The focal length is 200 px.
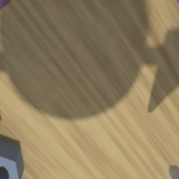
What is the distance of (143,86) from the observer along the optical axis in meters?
0.146

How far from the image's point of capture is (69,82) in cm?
13.9

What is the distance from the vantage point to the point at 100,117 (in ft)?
0.489

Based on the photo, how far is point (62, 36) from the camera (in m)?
0.129

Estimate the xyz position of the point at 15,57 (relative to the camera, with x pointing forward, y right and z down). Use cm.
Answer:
(12.9, -5.0, -2.2)

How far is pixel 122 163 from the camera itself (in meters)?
0.163

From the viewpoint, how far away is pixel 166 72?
0.146m

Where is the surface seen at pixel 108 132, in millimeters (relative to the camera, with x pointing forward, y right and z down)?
(153, 14, 33)

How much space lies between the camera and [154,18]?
0.134 meters

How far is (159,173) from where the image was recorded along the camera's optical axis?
170mm

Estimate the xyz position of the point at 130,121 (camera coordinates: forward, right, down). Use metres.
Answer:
(0.153, 0.031, 0.024)

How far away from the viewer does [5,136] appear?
0.144 m
